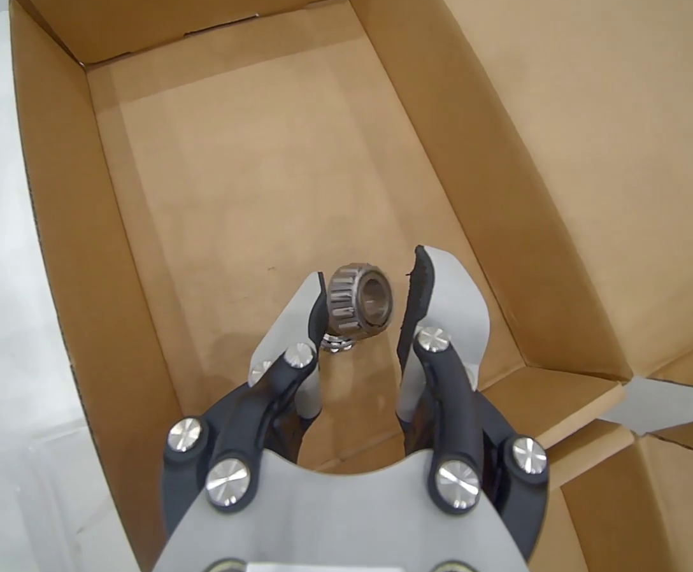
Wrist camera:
Prompt: In this picture, how far from the camera is the surface at (504, 45)? Roughly is fine.
Response: Approximately 14 cm.

Prompt: please estimate depth for the surface at (165, 58)
Roughly is fine.
Response: I'd estimate 20 cm.

Prompt: What's the camera depth reading for the surface at (477, 71)? Roughly is fine.
Response: It's about 14 cm away.

Prompt: What distance is there between the surface at (199, 47) and the surface at (504, 45)? Roughly is fine.
Response: Roughly 20 cm.

